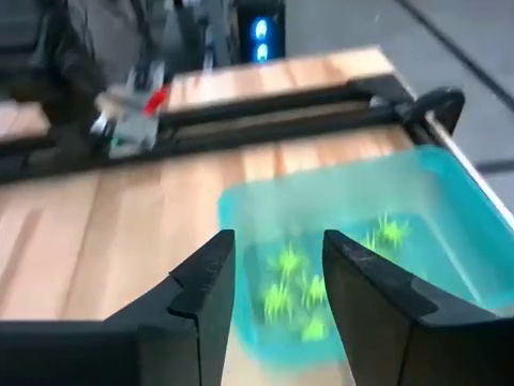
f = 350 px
How much more must the gripper move forward for its fingers to be level with the green bin near [470, 224]? Roughly is fine. Reply in plain English.
Answer:
In the gripper's forward direction, the gap from the tips to the green bin near [470, 224] measures 14 centimetres.
Where's the green bin near [470, 224] relative to the claw, left or right? Reply in plain English.
Answer:
From the hand's current position, the green bin near [470, 224] is to the right.
